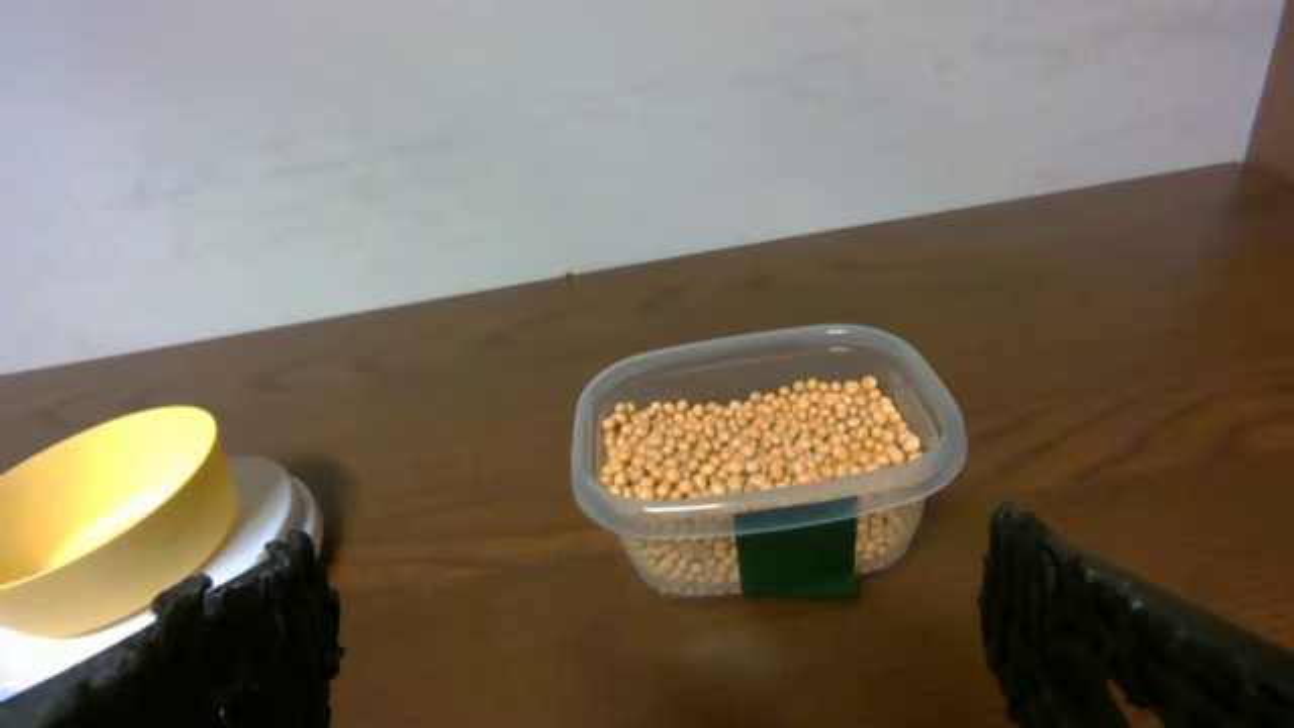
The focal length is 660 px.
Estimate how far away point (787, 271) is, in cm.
55.6
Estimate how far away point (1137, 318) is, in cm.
41.5
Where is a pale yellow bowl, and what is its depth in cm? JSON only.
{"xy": [118, 504], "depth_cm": 33.9}
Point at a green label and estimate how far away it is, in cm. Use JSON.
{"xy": [797, 559], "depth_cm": 26.1}
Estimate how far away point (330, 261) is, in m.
0.606
